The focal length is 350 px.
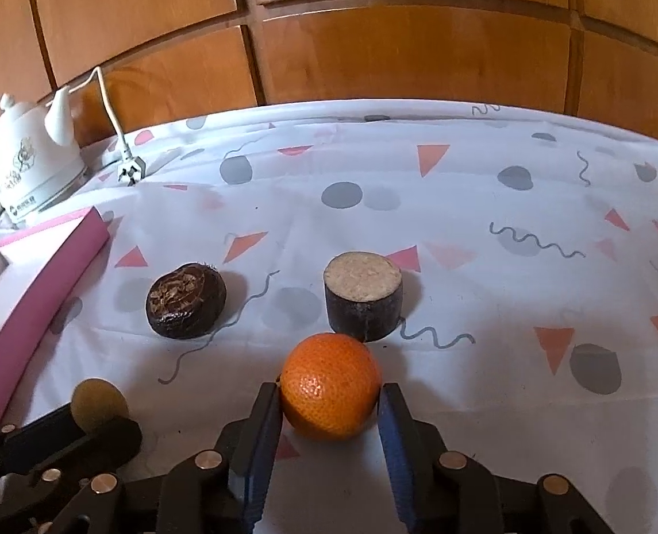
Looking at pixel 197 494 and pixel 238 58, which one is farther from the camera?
pixel 238 58

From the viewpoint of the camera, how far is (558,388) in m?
0.12

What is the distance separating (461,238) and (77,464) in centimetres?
22.6

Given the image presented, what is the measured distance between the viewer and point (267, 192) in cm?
27.3

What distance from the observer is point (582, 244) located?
0.627 ft

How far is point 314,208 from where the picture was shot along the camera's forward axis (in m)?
0.25

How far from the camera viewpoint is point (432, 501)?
0.204 feet

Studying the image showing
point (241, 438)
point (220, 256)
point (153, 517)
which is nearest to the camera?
point (153, 517)

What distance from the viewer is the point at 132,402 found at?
0.14 meters

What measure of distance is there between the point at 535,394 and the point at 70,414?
0.20 meters

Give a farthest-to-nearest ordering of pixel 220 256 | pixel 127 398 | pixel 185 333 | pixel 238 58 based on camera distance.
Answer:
pixel 238 58
pixel 220 256
pixel 185 333
pixel 127 398

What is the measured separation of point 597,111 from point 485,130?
179 millimetres

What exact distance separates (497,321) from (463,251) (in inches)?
2.20

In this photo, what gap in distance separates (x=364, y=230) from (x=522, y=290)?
10.4 cm

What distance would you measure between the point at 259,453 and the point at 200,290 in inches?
3.99

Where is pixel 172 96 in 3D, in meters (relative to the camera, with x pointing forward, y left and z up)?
(0.417, 0.214, 0.242)

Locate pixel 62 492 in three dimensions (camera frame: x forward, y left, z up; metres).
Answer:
(0.067, 0.081, -0.065)

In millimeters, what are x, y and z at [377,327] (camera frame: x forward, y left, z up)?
(152, -21, -26)

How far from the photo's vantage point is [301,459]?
0.11 meters

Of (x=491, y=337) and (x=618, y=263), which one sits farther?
(x=618, y=263)

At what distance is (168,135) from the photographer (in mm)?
408

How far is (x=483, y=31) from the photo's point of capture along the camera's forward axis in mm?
303
